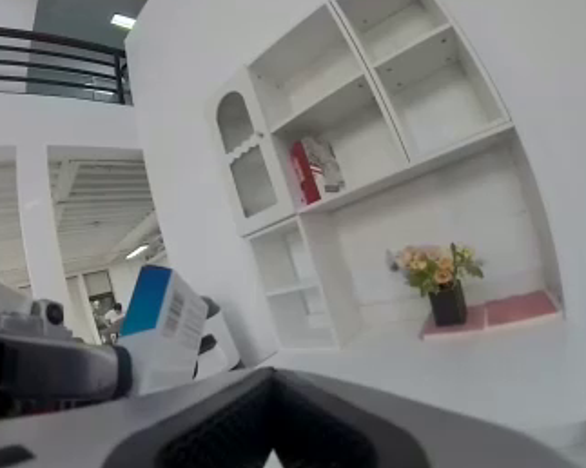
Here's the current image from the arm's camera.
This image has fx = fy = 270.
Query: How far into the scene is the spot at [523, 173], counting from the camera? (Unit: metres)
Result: It's 0.642 metres away.
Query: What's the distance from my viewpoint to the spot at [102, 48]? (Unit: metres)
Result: The spot at [102, 48] sits about 2.073 metres away.
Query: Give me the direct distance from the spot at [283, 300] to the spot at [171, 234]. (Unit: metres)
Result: roughly 1.165 metres
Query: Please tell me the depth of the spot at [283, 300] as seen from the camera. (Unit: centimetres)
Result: The depth is 115.4 centimetres.
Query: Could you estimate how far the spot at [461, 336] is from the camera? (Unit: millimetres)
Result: Roughly 690 millimetres from the viewpoint.
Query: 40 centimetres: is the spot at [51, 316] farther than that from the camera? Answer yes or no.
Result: no
